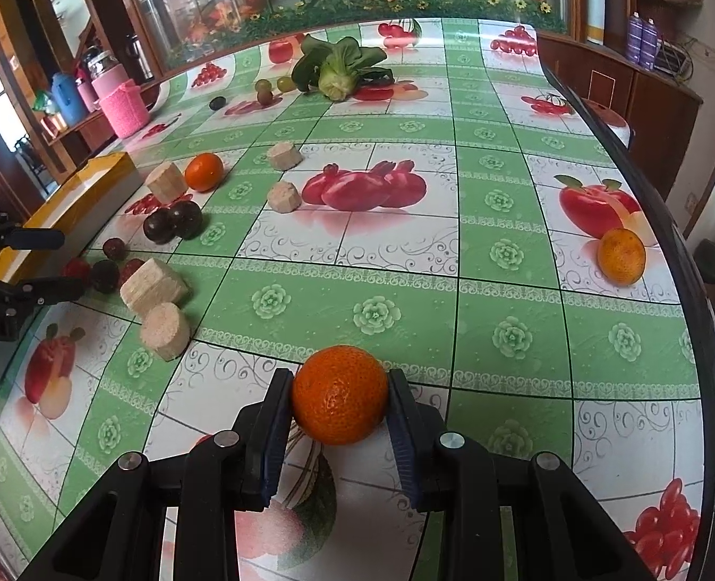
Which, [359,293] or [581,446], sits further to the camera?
[359,293]

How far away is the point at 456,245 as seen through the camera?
177 mm

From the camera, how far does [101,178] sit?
9.42 inches

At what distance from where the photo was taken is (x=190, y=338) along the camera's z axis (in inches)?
6.43

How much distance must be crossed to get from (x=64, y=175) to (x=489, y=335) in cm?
266.1

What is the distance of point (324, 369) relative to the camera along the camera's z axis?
10.5 centimetres

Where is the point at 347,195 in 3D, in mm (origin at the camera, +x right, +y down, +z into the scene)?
(-6, -65, 218)

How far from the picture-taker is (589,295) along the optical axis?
14.5 centimetres

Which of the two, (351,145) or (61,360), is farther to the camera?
(351,145)

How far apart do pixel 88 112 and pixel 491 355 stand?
6.753 ft

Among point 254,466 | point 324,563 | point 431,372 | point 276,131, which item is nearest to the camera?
point 254,466

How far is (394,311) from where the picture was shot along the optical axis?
0.158 meters

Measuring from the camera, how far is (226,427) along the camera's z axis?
129mm

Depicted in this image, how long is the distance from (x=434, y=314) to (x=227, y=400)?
10.6 cm

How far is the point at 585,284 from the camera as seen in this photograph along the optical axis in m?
0.150

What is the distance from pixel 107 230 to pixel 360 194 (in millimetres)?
255

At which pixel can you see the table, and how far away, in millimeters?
[496, 193], 201 millimeters

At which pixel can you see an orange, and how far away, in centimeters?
[340,402], 9.8 centimeters

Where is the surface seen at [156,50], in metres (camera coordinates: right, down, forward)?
(-0.909, -1.137, 0.997)
